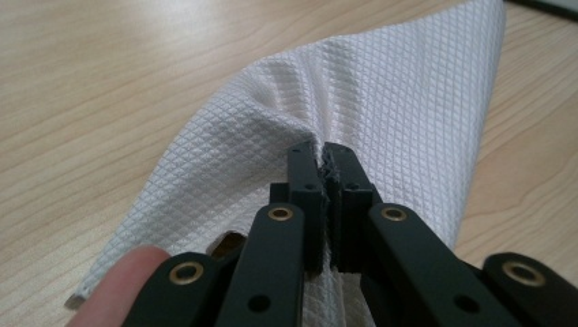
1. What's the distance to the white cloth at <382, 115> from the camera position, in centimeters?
~10.4 centimeters.
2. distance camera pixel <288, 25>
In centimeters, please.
~16.2 centimeters.
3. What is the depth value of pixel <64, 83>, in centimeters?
~13.6 centimeters.
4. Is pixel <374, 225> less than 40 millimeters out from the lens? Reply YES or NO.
NO.
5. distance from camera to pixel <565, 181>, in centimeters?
~12.6 centimeters.
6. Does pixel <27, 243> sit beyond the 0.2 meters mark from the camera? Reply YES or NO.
NO.
